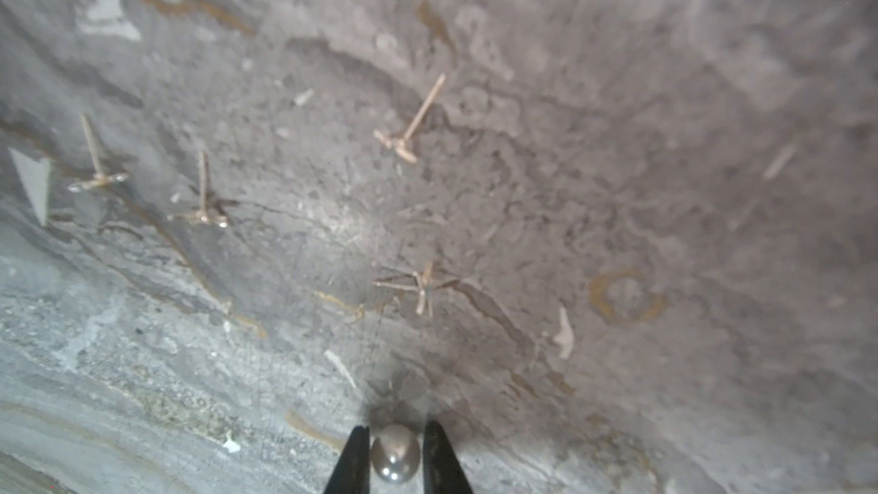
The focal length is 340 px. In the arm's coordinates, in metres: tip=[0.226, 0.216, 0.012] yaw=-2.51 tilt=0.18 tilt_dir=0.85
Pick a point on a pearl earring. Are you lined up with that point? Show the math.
Pearl earring: at (396, 451)
Spot straight below the gripper: (401, 446)
Offset right in the image ≈ -0.001 m
Offset up in the image ≈ 0.006 m
Image right, in the arm's axes = (cos(yaw), sin(yaw)) = (cos(-2.51), sin(-2.51)) = (-0.807, -0.590)
Image up, in the arm's axes = (-sin(yaw), cos(yaw)) = (0.590, -0.807)
Move = offset right × image right + offset up × image up = -0.001 × (-0.807, -0.590) + 0.006 × (0.590, -0.807) = (0.004, -0.004) m
Target = tip + move = (0.226, 0.216) + (0.004, -0.004) = (0.230, 0.212) m
Distance to move = √(0.004² + (-0.004)²) = 0.006 m
Lined up (within 0.02 m)? 0.006 < 0.02, so yes
